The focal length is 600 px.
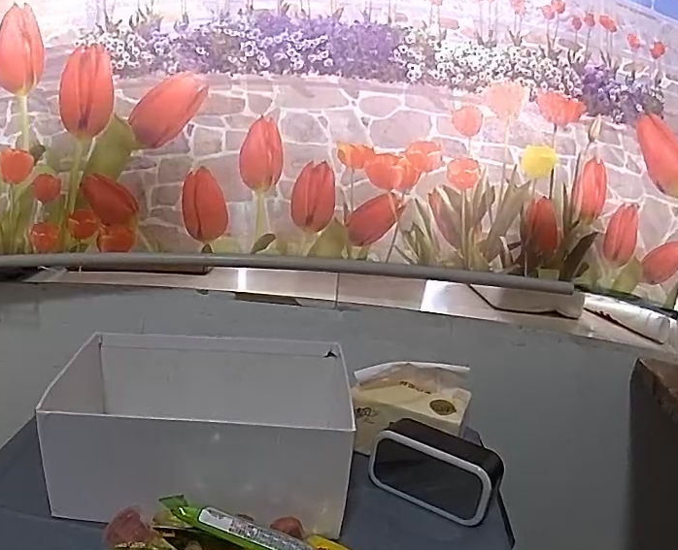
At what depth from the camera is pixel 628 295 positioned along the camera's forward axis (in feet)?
2.84

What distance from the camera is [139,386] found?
0.68 m

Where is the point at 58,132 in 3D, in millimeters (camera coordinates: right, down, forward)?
(-366, -215, 746)

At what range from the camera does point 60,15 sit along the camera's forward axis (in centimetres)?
69.9

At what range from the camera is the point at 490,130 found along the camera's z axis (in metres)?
0.78

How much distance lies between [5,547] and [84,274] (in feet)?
1.65

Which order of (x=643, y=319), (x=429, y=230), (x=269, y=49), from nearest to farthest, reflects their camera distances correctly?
(x=269, y=49)
(x=429, y=230)
(x=643, y=319)

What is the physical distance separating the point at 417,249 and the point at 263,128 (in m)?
0.26

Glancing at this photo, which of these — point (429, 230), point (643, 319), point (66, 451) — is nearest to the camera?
point (66, 451)

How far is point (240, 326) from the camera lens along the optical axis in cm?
83.9

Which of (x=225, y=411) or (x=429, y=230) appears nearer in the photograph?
(x=225, y=411)

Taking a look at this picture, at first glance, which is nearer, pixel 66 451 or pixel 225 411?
pixel 66 451

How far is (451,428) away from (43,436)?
1.373ft

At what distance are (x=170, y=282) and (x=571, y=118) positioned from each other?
24.81 inches

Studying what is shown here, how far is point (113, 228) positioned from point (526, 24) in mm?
637

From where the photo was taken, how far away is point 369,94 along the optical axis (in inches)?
29.97

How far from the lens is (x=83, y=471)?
0.48 meters

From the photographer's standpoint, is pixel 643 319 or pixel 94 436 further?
pixel 643 319

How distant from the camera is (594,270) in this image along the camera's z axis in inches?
33.74

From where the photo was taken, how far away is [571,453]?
0.87m

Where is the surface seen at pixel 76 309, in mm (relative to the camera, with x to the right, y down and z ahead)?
(-393, 43, 841)

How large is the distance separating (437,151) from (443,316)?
0.741ft

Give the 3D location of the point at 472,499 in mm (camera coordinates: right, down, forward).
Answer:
(140, 213, 556)
